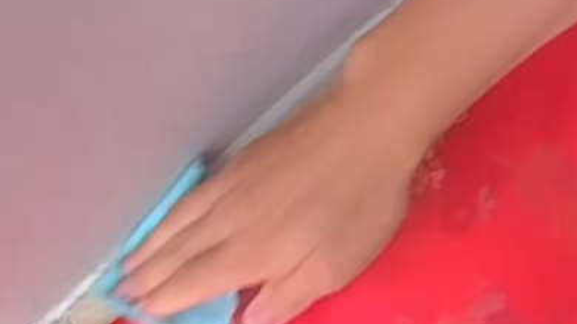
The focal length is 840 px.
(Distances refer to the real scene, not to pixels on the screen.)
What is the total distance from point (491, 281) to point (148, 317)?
0.637 feet

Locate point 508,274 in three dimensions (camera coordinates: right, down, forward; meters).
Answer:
(0.125, 0.064, 0.478)

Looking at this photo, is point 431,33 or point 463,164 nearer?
point 431,33

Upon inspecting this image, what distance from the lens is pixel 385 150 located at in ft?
1.244

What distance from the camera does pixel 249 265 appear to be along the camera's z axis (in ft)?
1.332

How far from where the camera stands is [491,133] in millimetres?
501

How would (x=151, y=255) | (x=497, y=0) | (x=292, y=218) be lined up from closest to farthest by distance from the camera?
1. (x=497, y=0)
2. (x=292, y=218)
3. (x=151, y=255)

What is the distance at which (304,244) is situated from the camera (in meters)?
0.387

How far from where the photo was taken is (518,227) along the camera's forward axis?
487 mm

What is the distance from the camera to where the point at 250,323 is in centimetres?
42.5

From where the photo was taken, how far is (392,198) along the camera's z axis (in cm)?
38.1

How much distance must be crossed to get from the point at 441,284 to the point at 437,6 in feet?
0.593

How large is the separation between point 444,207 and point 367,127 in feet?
0.430

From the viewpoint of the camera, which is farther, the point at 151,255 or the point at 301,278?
the point at 151,255

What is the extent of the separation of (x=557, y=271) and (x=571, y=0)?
18.6 cm

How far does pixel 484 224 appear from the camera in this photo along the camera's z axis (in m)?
0.488

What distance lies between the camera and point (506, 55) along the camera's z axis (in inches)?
14.22

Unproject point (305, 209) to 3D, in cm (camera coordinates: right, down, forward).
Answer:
(0.8, 2.2, 38.9)

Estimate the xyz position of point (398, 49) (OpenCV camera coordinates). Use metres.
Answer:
(0.048, -0.049, 0.372)

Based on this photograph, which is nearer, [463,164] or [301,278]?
[301,278]

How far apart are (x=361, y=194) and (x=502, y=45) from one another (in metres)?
0.088

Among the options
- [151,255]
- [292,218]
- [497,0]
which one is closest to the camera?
[497,0]
